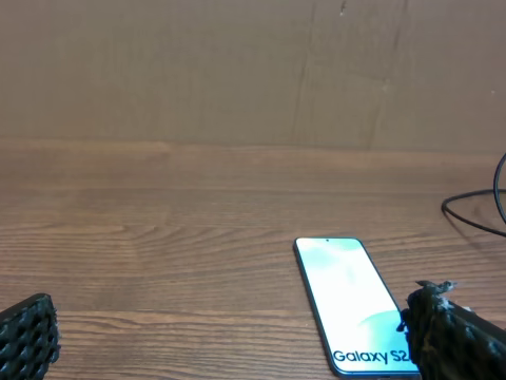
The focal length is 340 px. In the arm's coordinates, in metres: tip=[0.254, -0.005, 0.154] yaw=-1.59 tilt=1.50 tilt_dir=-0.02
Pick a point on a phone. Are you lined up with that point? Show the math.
Phone: pixel (355, 310)
Spot straight below the gripper: below the picture
Offset right in the picture ≈ 0.129 m
Offset up in the picture ≈ 0.141 m
Picture right, in the arm's axes = (cos(yaw), sin(yaw)) = (cos(-1.59), sin(-1.59)) = (-0.019, -1.000)
Picture up, in the arm's axes = (-sin(yaw), cos(yaw)) = (1.000, -0.019)
Move = offset right * picture right + offset up * picture up = 0.129 * (-0.019, -1.000) + 0.141 * (1.000, -0.019) = (0.139, -0.132) m
Target = tip + move = (0.254, -0.005) + (0.139, -0.132) = (0.393, -0.137) m
Length of the move = sqrt(0.139^2 + (-0.132)^2) = 0.192 m
Lined up (within 0.02 m)? 0.192 >= 0.02, so no
